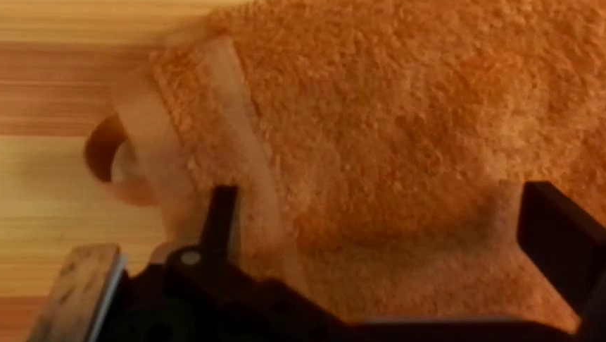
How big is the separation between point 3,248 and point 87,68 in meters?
0.073

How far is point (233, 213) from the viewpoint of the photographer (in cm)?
14.2

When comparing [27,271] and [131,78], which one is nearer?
[131,78]

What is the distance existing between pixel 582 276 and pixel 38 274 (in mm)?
176

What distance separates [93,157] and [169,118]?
0.116 ft

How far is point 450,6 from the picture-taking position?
166 mm

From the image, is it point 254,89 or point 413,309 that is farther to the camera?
point 413,309

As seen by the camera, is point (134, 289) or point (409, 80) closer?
point (134, 289)

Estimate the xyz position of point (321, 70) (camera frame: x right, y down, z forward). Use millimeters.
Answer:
(6, -33, 165)

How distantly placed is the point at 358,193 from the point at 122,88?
0.085 meters

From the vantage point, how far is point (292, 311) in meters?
0.092

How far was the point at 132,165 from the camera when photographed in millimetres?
180

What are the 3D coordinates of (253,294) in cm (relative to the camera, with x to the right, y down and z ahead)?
(-0.9, 2.3, 9.7)

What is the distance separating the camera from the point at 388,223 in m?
0.179

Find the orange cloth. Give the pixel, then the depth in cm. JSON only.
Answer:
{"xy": [424, 91], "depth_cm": 16.9}

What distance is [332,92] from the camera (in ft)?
0.548

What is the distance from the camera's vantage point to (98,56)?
0.168 m

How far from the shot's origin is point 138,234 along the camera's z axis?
187 millimetres
